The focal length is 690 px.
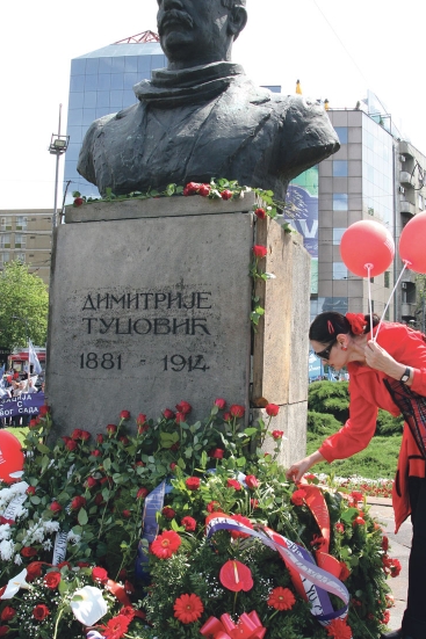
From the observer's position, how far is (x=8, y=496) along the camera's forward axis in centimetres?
369

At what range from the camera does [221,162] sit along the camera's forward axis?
411 centimetres

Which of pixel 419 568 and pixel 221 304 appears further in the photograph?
pixel 221 304

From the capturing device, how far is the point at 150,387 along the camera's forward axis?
3.92 meters

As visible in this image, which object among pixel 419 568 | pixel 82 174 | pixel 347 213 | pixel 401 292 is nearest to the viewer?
pixel 419 568

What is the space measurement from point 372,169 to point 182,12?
47658 mm

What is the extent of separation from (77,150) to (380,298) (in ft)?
76.5

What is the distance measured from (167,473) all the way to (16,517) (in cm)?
81

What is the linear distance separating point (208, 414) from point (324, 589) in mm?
1212

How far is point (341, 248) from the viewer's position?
363 centimetres

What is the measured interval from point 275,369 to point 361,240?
94 centimetres

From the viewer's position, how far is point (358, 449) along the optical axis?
3.16 meters

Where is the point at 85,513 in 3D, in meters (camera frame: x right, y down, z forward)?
(-0.63, 0.95, 3.45)

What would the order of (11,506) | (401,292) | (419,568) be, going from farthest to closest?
(401,292), (11,506), (419,568)

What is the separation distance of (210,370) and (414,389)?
4.18ft

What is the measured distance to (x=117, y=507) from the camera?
344 cm

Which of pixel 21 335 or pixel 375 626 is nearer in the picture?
pixel 375 626

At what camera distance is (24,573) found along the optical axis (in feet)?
10.3

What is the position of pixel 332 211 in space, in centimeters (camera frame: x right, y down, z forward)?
(841, -759, 4841)

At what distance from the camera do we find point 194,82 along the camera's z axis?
4408mm

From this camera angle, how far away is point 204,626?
8.72 feet

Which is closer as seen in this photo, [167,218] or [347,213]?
[167,218]

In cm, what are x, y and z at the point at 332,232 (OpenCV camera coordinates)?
(838, -610, 4827)
